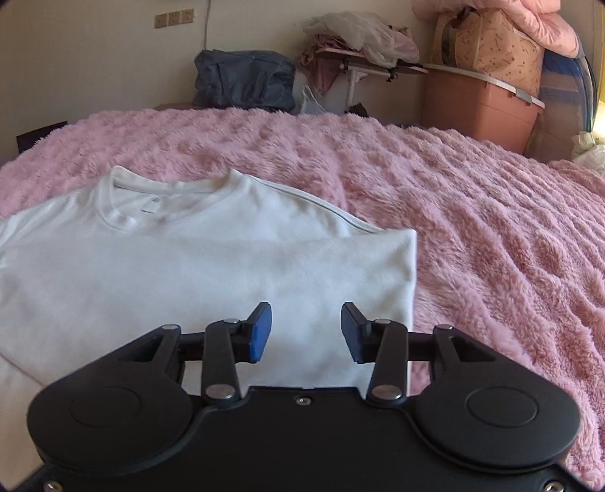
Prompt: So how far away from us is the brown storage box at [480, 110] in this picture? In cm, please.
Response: 89 cm.

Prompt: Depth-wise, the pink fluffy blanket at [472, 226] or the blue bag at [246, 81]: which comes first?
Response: The pink fluffy blanket.

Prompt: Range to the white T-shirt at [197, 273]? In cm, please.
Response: 21 cm.

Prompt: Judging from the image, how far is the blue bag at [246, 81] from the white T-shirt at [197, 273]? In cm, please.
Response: 129 cm.

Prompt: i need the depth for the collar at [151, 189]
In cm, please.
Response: 31 cm.

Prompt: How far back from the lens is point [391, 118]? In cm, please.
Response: 142 cm.

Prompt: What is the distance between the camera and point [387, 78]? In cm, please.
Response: 124 cm.

